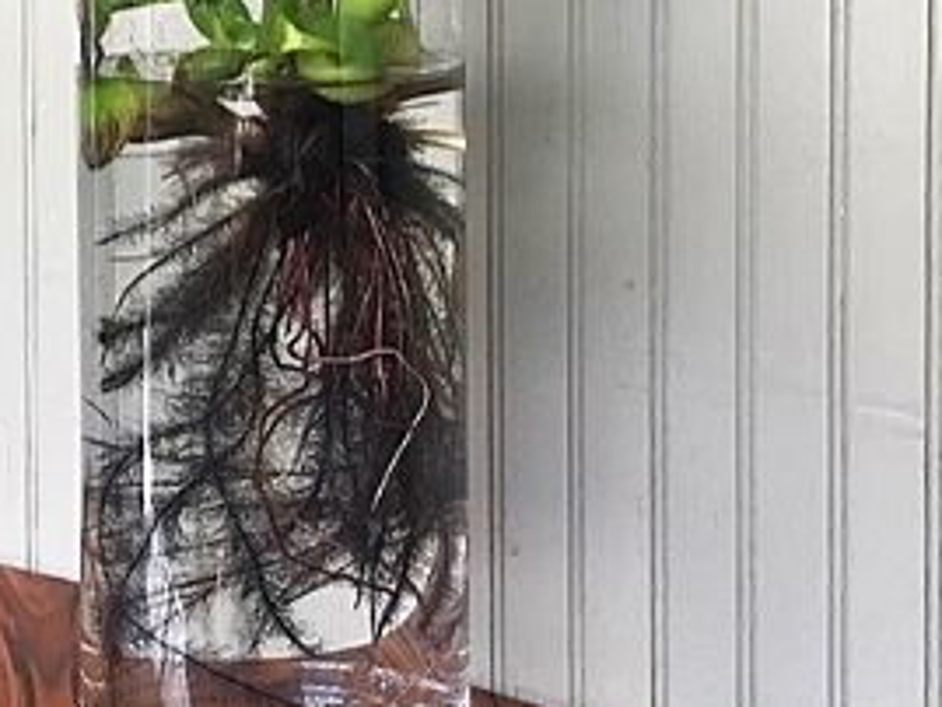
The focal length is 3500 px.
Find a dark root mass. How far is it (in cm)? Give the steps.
Location: (285, 379)
Edge pixels: (250, 645), (334, 106)
Span in the image = sqrt((334 - 250)**2 + (645 - 106)**2) = 546 px
Physical span ~ 20.0 cm
Distance from the camera = focal length * physical span / span in the image = 3500 * 20.0 / 546 = 128.2 cm
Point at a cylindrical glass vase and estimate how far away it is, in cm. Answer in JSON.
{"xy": [274, 316], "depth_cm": 127.6}
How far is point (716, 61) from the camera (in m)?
1.412
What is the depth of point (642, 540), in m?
1.445
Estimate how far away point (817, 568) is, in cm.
139.7
